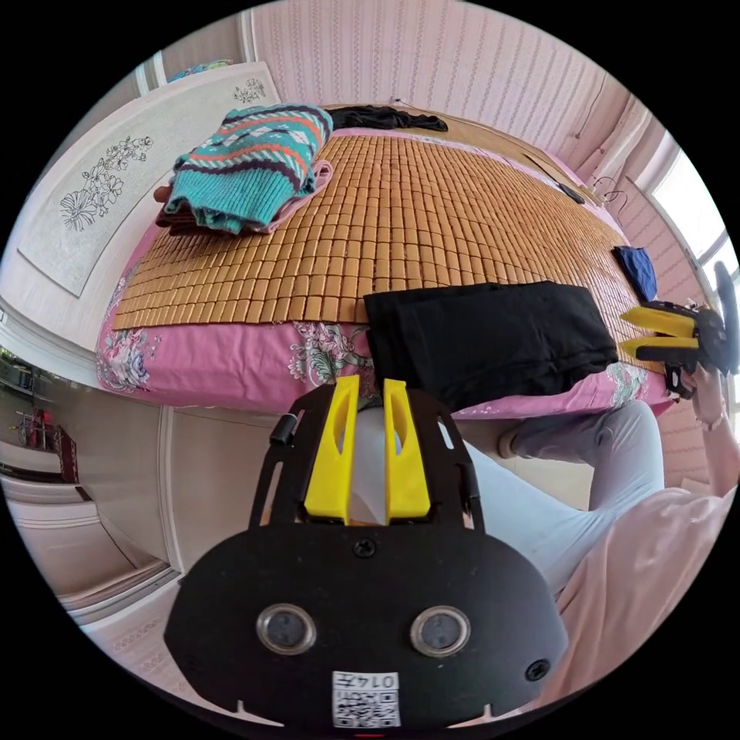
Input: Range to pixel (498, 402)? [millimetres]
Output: Approximately 349 mm
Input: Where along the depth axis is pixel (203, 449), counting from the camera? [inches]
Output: Approximately 32.7 in
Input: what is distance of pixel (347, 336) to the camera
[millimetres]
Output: Approximately 339 mm
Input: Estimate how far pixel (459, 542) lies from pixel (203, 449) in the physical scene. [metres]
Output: Approximately 1.193 m
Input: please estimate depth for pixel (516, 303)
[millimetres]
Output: Approximately 348 mm
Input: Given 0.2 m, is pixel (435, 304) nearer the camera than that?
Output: No
